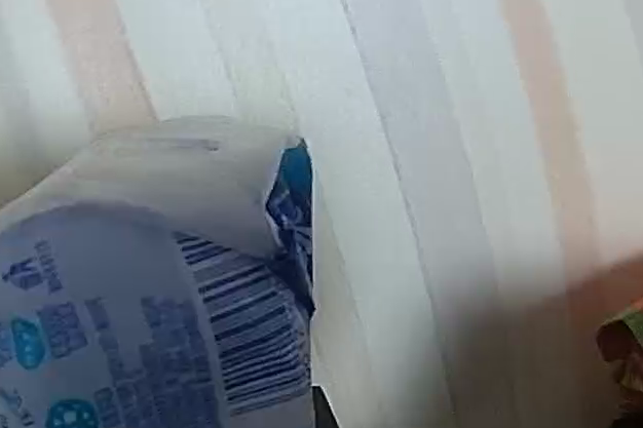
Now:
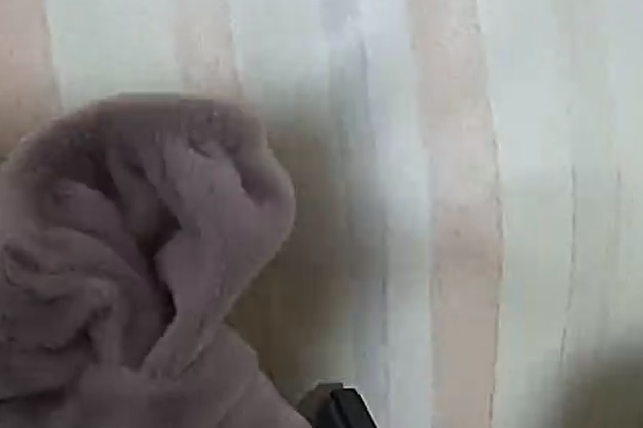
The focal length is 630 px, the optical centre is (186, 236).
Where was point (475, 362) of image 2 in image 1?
out of view
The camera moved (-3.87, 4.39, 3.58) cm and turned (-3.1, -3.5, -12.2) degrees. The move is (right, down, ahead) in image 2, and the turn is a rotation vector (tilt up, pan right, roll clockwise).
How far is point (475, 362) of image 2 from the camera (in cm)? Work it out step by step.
Same point in image 1: out of view, so can't triangulate
Depth by eye: about 9.8 cm
